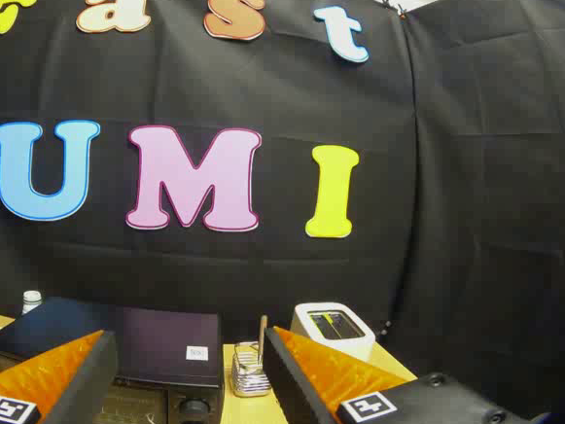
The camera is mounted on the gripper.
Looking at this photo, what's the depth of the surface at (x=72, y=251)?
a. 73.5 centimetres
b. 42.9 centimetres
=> a. 73.5 centimetres
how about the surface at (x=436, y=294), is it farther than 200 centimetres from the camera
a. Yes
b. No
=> b. No
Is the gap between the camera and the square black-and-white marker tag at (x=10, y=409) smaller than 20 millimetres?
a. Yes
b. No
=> b. No
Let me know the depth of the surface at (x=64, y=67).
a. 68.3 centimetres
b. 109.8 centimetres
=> a. 68.3 centimetres
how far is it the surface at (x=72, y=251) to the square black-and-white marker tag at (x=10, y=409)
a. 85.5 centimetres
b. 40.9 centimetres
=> a. 85.5 centimetres
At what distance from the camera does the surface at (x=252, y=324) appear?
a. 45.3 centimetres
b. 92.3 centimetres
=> b. 92.3 centimetres
